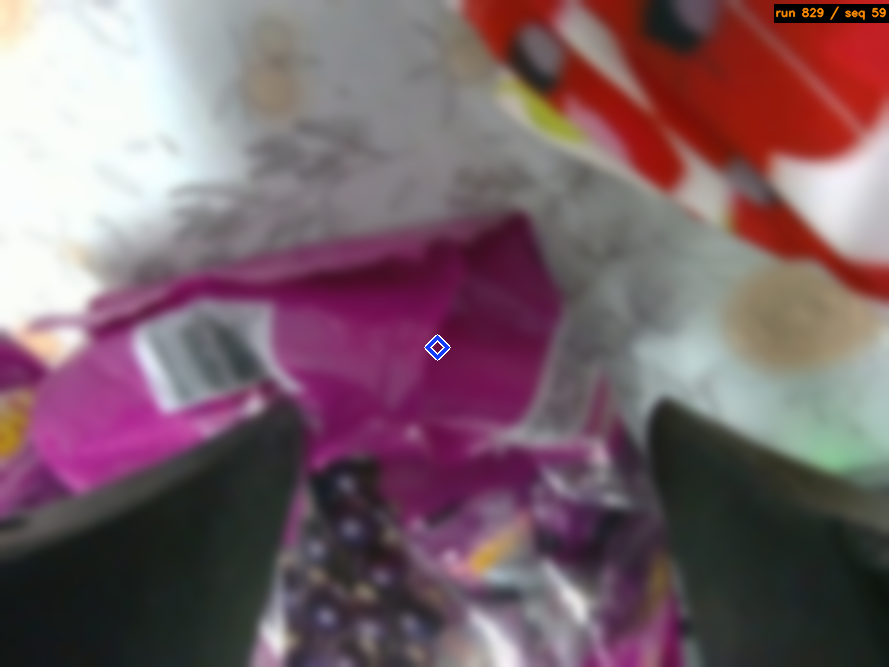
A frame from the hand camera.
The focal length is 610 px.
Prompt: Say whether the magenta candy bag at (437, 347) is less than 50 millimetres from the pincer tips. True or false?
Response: True

